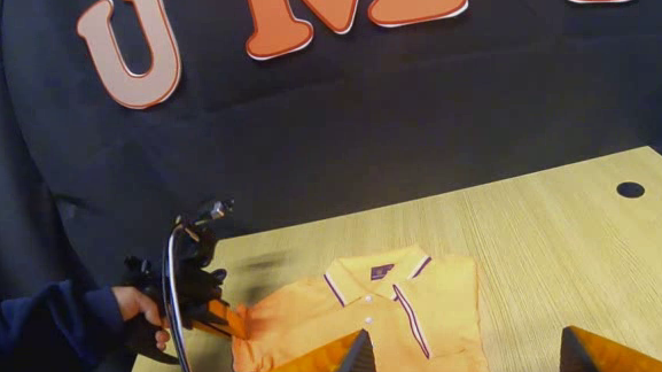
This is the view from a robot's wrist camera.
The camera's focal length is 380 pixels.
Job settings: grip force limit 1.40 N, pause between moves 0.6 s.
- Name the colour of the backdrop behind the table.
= Black or very dark navy
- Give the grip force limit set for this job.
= 1.40 N
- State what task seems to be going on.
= Someone seems to be handling a shirt laid on a table with hand-held grippers, perhaps to fold it.
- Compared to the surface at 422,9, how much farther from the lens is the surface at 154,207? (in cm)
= 28.0
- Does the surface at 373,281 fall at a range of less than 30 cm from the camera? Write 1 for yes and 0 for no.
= 0
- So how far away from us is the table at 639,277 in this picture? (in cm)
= 33.8
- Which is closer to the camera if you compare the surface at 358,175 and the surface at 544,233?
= surface at 544,233
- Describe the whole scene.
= A yellow-orange collared shirt with striped trim lies on a light wood-grain table. At the left, a hand holds a black device with a cable against the shirt's sleeve, and the orange-and-black tips of another gripper show at the bottom edge. A dark backdrop with large orange and pinkish letters hangs behind the table.
